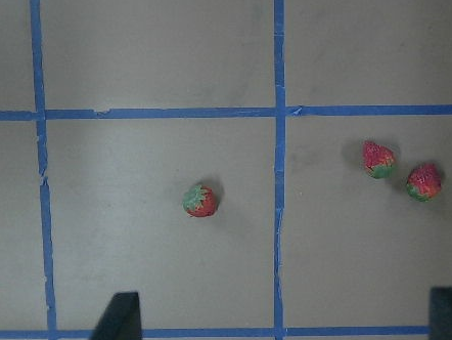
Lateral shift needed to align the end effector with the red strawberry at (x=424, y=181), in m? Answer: It comes to 0.16 m to the right.
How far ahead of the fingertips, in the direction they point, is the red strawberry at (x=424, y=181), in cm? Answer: About 30 cm.
